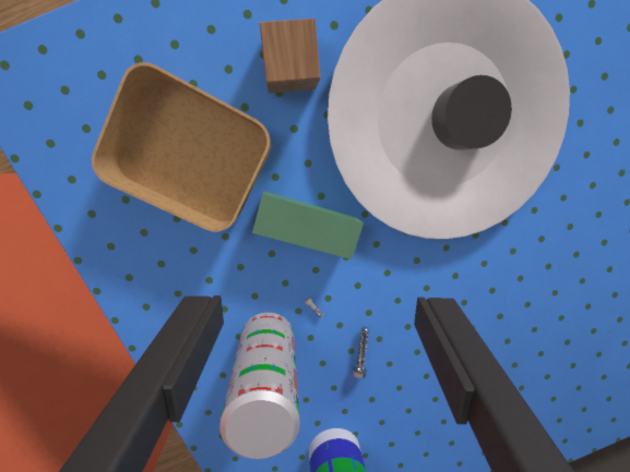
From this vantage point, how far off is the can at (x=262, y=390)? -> Around 22.8 cm.
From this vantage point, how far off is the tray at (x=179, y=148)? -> Around 31.4 cm.
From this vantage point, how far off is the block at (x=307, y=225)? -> Around 30.5 cm.
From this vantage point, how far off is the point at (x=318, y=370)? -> Around 37.4 cm.
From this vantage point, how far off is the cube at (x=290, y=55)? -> Around 27.2 cm.
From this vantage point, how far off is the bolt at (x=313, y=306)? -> Around 35.2 cm.
